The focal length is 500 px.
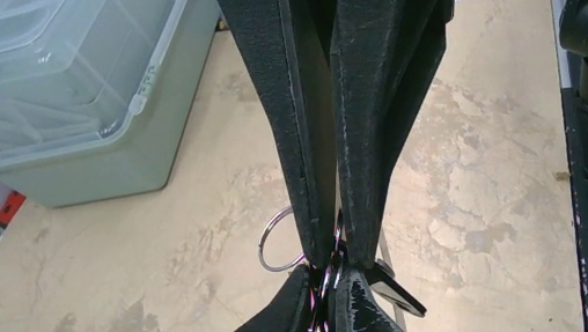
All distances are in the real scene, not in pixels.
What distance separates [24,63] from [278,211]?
28.9 cm

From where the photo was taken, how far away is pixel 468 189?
0.489 metres

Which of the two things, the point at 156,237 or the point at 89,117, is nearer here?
the point at 89,117

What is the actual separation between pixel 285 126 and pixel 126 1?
57.9cm

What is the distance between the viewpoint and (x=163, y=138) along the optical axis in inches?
25.61

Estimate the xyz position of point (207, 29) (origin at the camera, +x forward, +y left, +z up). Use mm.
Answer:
(821, 133, 215)

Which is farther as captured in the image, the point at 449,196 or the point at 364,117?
the point at 449,196

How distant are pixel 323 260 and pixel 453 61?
553 mm

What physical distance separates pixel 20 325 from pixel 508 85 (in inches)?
24.41

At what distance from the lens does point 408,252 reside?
46.6cm

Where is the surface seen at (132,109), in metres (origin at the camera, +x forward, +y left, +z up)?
(0.582, 0.176, 0.062)

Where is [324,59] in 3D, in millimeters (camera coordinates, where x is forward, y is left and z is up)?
(120, -8, 25)

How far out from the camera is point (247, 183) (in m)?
0.606

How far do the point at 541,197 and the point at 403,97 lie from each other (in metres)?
0.378

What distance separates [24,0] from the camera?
24.45 inches

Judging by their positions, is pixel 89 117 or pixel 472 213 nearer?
pixel 472 213

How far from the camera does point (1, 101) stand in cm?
55.3

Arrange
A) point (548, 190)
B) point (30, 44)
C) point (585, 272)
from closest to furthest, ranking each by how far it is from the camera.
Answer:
point (585, 272) < point (548, 190) < point (30, 44)

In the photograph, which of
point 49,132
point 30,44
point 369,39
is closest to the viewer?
point 369,39

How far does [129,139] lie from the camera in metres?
0.579

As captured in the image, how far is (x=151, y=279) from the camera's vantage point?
56.1 centimetres

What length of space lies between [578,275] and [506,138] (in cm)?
17.3

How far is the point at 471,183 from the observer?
492 millimetres
